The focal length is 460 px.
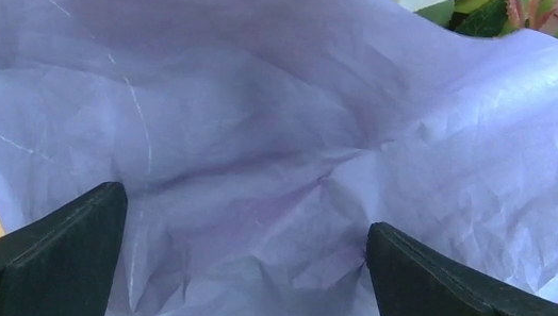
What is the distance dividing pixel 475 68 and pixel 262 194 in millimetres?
69

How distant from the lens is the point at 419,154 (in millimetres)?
137

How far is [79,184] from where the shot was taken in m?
0.13

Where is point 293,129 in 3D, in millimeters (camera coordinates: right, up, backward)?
(4, 8, -138)

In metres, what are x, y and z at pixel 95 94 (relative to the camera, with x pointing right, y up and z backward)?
(-0.053, 0.019, -0.130)

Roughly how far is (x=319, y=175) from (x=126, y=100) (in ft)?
0.20

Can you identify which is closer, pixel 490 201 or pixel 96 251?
pixel 96 251

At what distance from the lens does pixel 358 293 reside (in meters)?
0.15

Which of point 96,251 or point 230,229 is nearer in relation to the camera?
point 96,251

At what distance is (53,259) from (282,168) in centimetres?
7.0

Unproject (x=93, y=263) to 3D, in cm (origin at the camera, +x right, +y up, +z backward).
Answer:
(-4.9, -2.8, -11.7)

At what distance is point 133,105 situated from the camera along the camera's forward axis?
0.13 m

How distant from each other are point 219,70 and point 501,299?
89 millimetres

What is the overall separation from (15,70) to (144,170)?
4.6 centimetres

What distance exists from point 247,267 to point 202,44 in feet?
0.22

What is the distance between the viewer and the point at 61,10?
12.1 cm

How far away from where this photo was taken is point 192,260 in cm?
14.0

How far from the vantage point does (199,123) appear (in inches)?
5.30

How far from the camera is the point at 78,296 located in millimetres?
105

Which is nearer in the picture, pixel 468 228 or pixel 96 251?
pixel 96 251

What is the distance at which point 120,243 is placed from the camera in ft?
0.46
